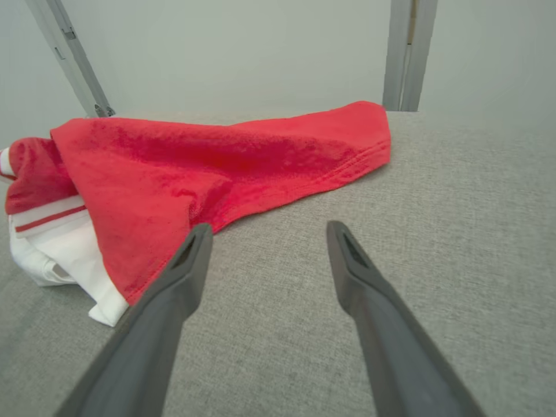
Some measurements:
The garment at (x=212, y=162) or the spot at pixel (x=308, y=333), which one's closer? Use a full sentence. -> In the comparison between the spot at pixel (x=308, y=333) and the garment at (x=212, y=162), the closer to the camera is the spot at pixel (x=308, y=333).
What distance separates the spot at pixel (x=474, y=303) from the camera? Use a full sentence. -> The spot at pixel (x=474, y=303) is at a depth of 15.8 centimetres.
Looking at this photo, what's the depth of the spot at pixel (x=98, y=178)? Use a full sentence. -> In this image, the depth of the spot at pixel (x=98, y=178) is roughly 18.9 centimetres.
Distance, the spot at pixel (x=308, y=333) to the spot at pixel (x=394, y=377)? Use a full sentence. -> The spot at pixel (x=308, y=333) and the spot at pixel (x=394, y=377) sit about 9.9 centimetres from each other.
